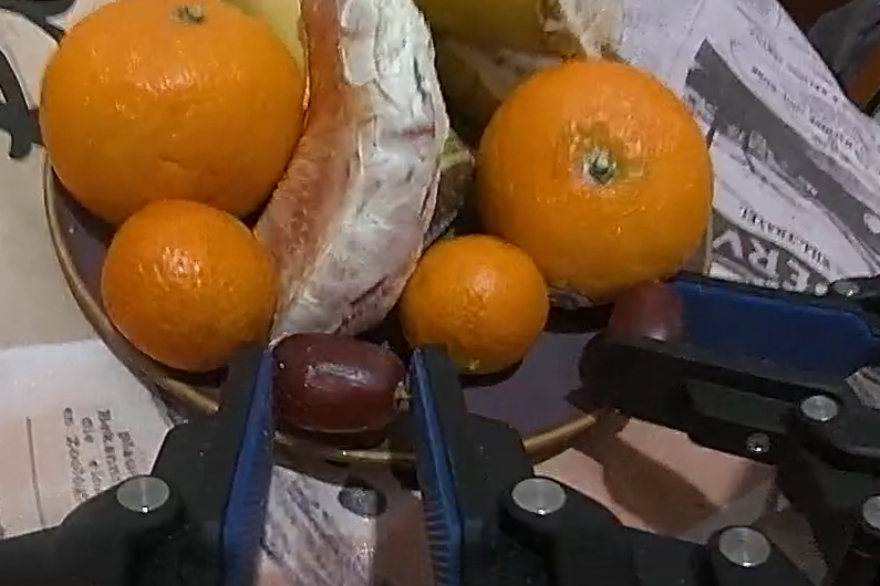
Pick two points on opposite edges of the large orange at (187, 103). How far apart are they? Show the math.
True size: about 6.1 cm
Edge pixels: (40, 113), (302, 96)
Size in the image = sqrt((302 - 40)^2 + (113 - 96)^2) = 263 px
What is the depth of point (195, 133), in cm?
14.2
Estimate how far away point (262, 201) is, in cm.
16.1
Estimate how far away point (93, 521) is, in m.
0.070
